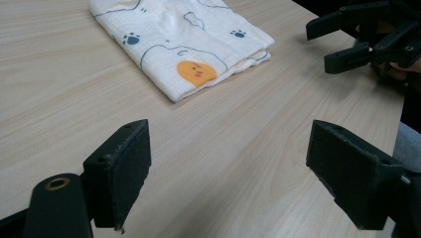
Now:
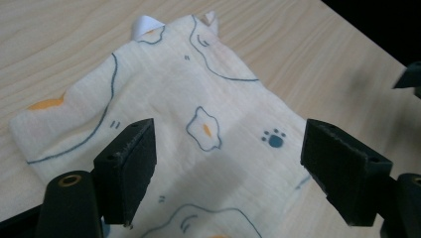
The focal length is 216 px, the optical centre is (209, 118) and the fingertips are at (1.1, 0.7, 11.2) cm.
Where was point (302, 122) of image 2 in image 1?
[259, 30]
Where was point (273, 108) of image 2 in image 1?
[239, 21]
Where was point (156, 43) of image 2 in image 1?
out of view
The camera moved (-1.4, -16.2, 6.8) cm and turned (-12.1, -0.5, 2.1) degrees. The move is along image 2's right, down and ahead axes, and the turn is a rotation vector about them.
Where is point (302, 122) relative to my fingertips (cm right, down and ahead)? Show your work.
In image 1: (259, 30)
Lens distortion: small
With the camera's turn undone = (259, 30) rotated by (12.1, 0.5, -2.1) degrees = (263, -32)
Parallax in y = -32 - 122 = -154 px
Pixels from centre = -32 - 118 = -150 px
Depth = (focal length × move down - pixels from centre × move ahead) / parallax = (216 × (-16.2) - (-150) × 6.8) / (-154) = (-3499.2 - (-1020)) / (-154) = -2479.2 / (-154) = 16.1 cm
Right of the camera = (x - centre x) × depth / focal length = (302 - 209) × 16.1 / 216 = 6.9 cm
Down from the camera = (y - centre y) × depth / focal length = (122 - 118) × 16.1 / 216 = 0.3 cm
From the fingertips = (right, down, depth) - fingertips = (6.9, 0.3, 16.1) - (1.1, 0.7, 11.2) = (5.8, -0.4, 4.9) cm
Between the fingers? no
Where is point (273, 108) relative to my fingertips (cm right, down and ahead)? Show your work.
In image 1: (239, 21)
Lens distortion: small
With the camera's turn undone = (239, 21) rotated by (12.1, 0.5, -2.1) degrees = (240, -42)
Parallax in y = -42 - 108 = -150 px
Pixels from centre = -42 - 118 = -160 px
Depth = (focal length × move down - pixels from centre × move ahead) / parallax = (216 × (-16.2) - (-160) × 6.8) / (-150) = (-3499.2 - (-1088)) / (-150) = -2411.2 / (-150) = 16.1 cm
Right of the camera = (x - centre x) × depth / focal length = (273 - 209) × 16.1 / 216 = 4.8 cm
Down from the camera = (y - centre y) × depth / focal length = (108 - 118) × 16.1 / 216 = -0.7 cm
From the fingertips = (right, down, depth) - fingertips = (4.8, -0.7, 16.1) - (1.1, 0.7, 11.2) = (3.7, -1.4, 4.9) cm
Between the fingers? no
